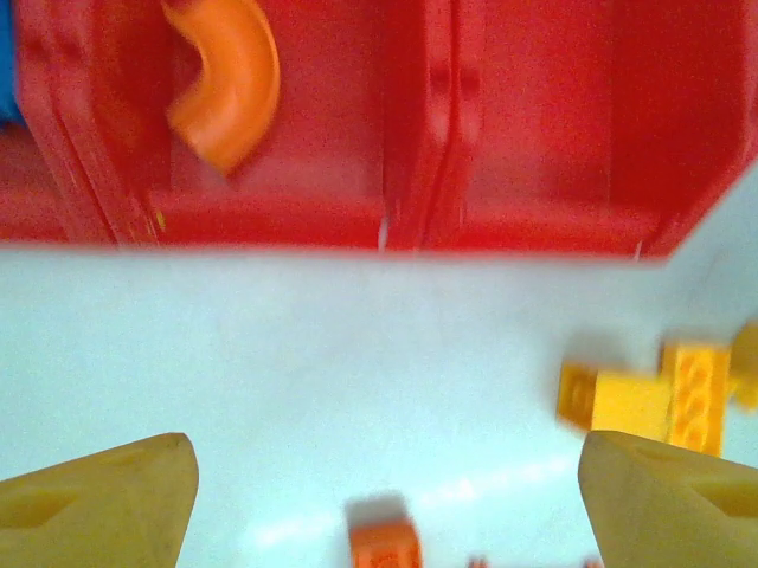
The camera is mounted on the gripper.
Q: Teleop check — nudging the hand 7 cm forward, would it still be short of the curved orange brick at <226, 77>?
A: yes
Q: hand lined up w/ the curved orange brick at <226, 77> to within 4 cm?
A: no
